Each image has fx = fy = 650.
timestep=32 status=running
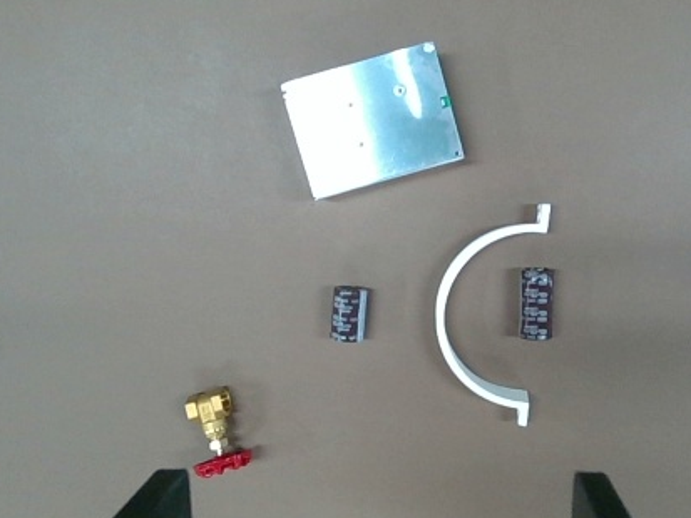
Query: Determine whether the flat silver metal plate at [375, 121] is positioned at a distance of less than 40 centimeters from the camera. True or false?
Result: false
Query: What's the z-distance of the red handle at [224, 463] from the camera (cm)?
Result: 59.3 centimeters
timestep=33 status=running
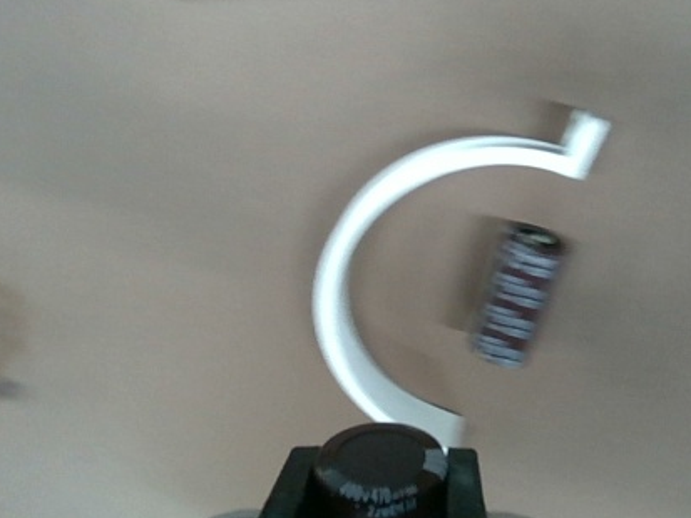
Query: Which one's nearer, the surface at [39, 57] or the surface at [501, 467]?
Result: the surface at [39, 57]
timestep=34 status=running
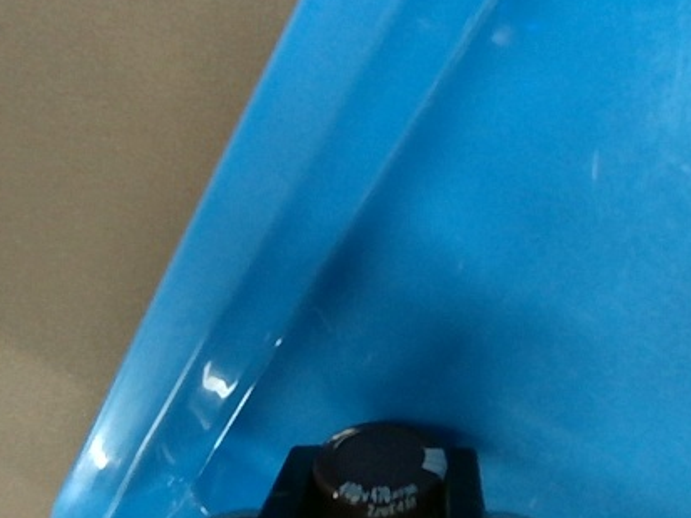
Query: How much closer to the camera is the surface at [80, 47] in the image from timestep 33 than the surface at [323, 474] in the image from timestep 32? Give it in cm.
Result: 32.0 centimeters
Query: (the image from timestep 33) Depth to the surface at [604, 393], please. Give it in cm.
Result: 32.5 centimeters
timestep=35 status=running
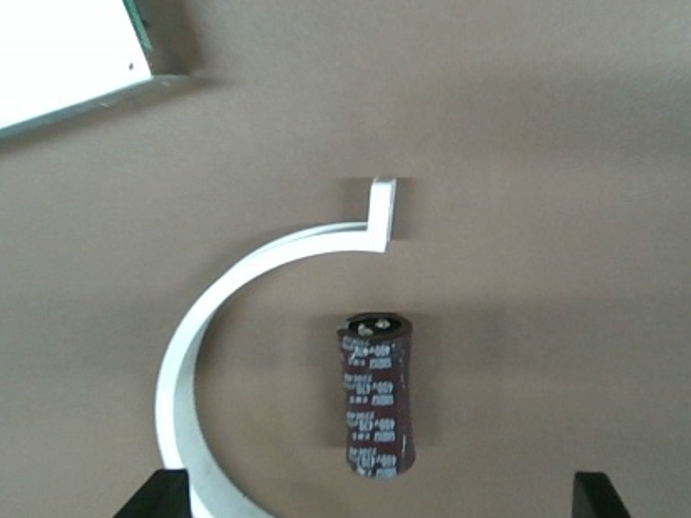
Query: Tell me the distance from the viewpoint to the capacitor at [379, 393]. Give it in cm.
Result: 25.2 centimeters
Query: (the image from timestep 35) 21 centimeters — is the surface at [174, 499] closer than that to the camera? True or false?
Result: true
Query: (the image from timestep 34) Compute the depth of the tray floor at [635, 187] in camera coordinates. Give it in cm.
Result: 12.1 centimeters
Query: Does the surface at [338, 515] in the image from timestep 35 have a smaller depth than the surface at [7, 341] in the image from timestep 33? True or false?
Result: true
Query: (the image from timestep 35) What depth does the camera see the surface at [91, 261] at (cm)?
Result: 27.8 centimeters
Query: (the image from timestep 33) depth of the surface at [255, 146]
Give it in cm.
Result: 30.2 centimeters
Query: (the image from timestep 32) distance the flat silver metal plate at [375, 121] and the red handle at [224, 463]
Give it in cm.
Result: 33.0 centimeters
